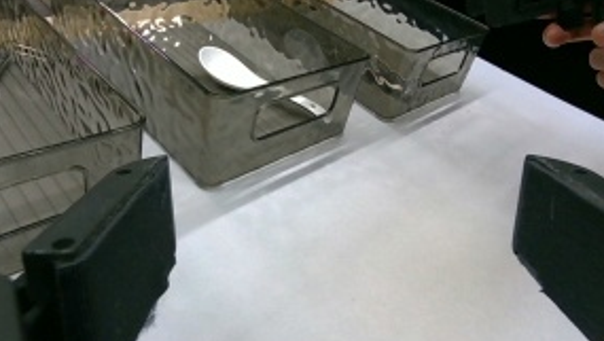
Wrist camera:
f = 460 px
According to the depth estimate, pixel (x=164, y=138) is 13.2 inches from the camera.
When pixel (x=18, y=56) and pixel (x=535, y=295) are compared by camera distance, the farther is pixel (x=18, y=56).
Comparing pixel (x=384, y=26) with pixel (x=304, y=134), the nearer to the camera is pixel (x=304, y=134).
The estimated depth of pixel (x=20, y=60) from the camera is 14.6 inches.
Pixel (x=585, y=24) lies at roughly 12.2 inches from the camera.
